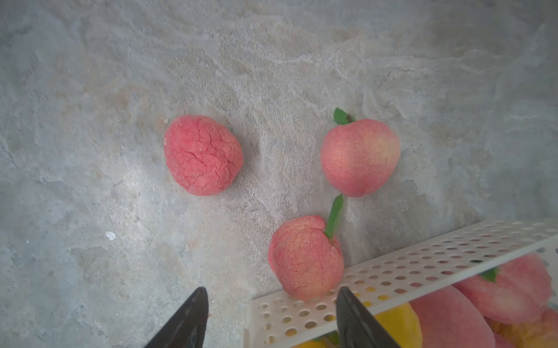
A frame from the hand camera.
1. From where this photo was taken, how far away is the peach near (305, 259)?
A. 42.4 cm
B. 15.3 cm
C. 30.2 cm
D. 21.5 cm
B. 15.3 cm
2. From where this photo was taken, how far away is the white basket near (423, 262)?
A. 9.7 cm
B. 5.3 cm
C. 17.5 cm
C. 17.5 cm
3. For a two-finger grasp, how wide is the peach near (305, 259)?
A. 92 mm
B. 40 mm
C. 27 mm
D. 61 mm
D. 61 mm
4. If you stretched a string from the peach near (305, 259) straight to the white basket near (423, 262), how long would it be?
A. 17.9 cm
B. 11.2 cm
B. 11.2 cm
